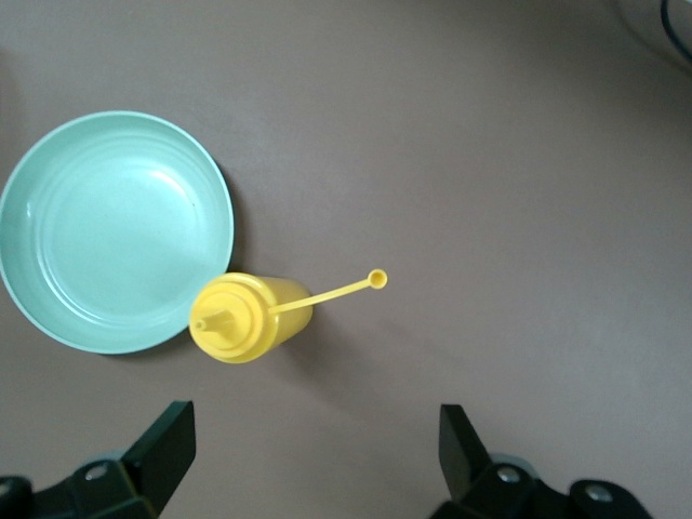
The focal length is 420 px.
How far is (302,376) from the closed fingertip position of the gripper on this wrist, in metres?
0.194

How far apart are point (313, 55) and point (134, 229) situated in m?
0.218

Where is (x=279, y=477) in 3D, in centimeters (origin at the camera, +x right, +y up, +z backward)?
(-5.8, -18.1, -34.9)

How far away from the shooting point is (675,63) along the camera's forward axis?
0.358 meters

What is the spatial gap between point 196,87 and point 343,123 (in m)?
0.136

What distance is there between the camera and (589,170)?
35.5 centimetres

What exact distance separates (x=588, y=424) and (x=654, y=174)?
0.218 metres

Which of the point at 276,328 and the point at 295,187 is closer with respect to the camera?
the point at 276,328

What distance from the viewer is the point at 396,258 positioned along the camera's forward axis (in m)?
0.355

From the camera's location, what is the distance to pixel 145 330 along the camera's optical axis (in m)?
0.344

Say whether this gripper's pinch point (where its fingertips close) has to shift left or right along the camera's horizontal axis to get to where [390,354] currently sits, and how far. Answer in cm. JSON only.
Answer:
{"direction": "right", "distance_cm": 4.6}

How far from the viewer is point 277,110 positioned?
14.47 inches

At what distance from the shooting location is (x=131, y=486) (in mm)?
104

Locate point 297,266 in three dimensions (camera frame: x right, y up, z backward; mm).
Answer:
(-43, -5, -358)

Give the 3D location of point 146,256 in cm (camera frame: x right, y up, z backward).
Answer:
(-17.3, 0.4, -35.7)

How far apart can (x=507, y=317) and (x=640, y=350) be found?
0.373ft

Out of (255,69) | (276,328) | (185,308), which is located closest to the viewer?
(276,328)

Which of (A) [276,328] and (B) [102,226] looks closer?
(A) [276,328]

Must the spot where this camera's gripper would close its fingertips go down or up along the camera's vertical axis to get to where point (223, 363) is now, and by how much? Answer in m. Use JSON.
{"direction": "down", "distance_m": 0.028}

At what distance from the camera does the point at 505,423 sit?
345 mm

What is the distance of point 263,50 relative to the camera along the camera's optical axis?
14.61 inches

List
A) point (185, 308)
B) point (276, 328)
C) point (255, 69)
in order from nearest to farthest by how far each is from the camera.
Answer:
point (276, 328) → point (185, 308) → point (255, 69)

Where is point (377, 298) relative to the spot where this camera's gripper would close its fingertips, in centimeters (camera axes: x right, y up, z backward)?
(3.5, 2.8, -18.9)

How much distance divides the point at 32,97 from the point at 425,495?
0.490 meters

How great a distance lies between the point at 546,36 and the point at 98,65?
15.76 inches

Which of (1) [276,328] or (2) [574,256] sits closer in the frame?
(1) [276,328]

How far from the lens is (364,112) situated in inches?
14.36
